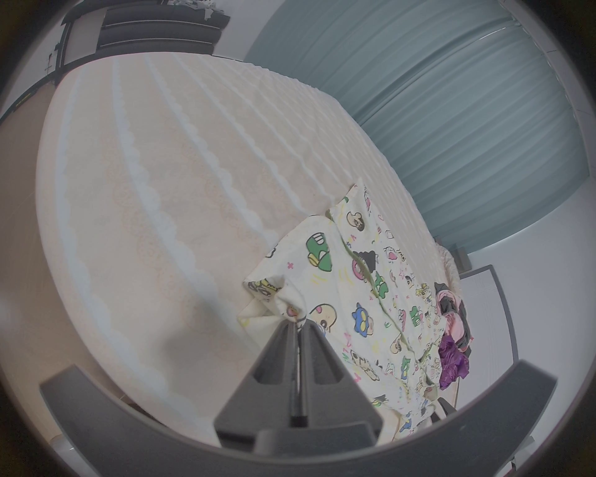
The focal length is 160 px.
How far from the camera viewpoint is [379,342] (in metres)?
0.199

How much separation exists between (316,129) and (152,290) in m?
0.481

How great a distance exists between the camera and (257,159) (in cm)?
20.2

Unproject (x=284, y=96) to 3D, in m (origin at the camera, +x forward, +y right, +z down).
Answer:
(0.381, -0.035, -0.419)

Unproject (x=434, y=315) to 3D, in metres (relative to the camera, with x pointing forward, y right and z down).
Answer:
(0.379, 0.430, 0.240)

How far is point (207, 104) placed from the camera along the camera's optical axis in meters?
0.187

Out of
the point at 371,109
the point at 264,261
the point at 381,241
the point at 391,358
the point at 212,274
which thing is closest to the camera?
the point at 212,274

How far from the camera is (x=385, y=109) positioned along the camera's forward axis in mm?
1007

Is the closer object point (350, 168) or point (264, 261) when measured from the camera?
point (264, 261)

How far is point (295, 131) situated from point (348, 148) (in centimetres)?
26.6

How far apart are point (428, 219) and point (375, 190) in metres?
1.315

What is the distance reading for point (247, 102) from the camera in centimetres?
25.2

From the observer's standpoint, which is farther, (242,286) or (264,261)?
(264,261)

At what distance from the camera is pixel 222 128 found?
186 mm

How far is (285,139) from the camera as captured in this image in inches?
10.54

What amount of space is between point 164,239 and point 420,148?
1.653 metres

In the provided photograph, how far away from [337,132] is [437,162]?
1.190 m

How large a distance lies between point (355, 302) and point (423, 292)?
36.6 cm

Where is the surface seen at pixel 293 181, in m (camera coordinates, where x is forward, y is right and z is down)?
(0.230, -0.005, -0.084)

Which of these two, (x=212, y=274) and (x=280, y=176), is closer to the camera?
(x=212, y=274)

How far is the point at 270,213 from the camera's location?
18.0 centimetres

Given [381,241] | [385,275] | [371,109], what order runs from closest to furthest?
[385,275], [381,241], [371,109]

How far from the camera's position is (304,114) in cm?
39.7
